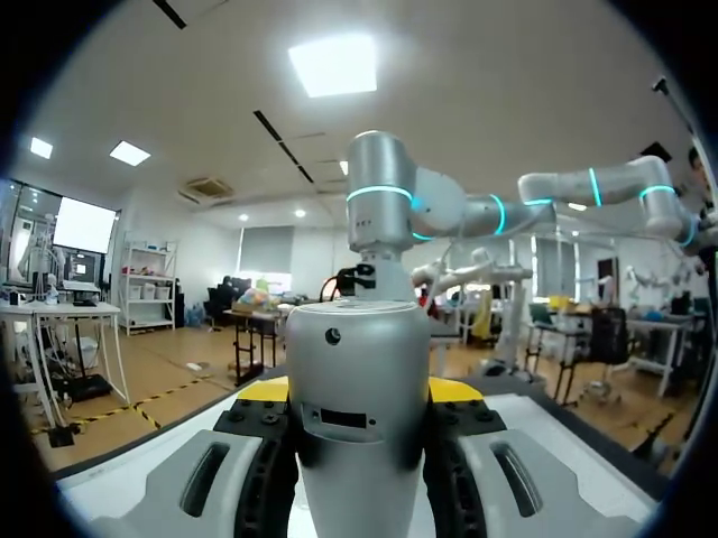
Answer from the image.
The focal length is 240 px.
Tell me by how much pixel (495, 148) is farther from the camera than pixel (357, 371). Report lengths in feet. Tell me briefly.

Around 6.8 feet, I think.

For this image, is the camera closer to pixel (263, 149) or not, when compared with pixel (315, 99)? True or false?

false

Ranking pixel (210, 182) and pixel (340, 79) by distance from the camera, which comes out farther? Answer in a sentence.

Pixel (210, 182), it's more distant.

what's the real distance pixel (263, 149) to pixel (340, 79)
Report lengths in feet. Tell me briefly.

~5.0 feet

